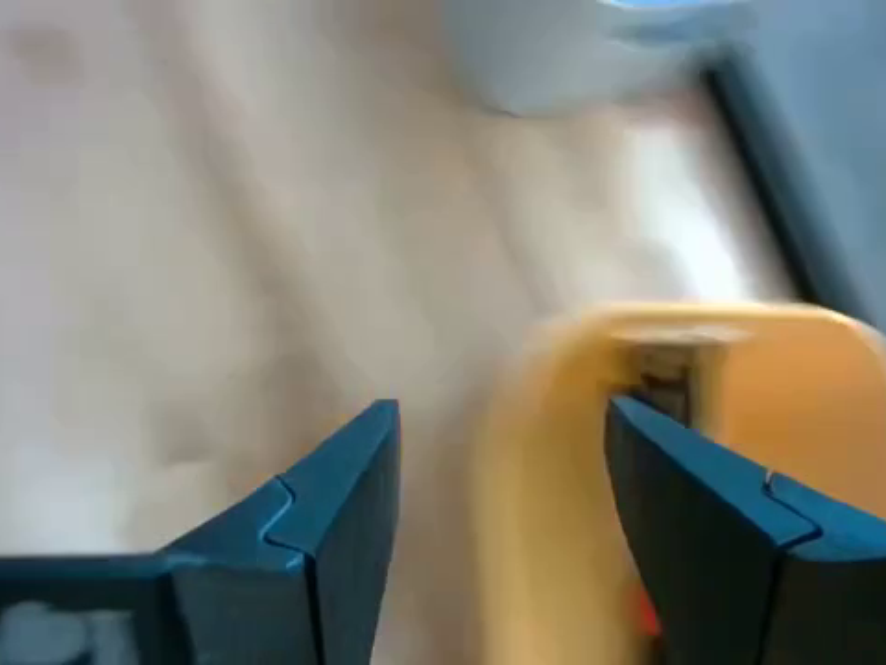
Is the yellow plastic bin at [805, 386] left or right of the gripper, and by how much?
right: 11.5 cm
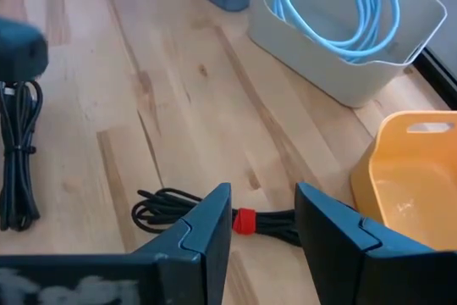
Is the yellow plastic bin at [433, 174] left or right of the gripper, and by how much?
right: 19.4 cm
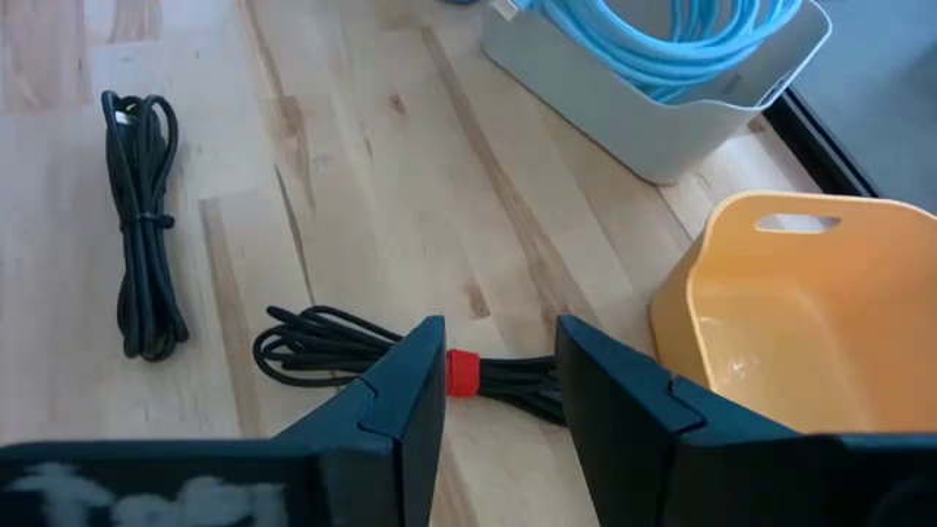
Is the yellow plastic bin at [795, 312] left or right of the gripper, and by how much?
right: 18.9 cm
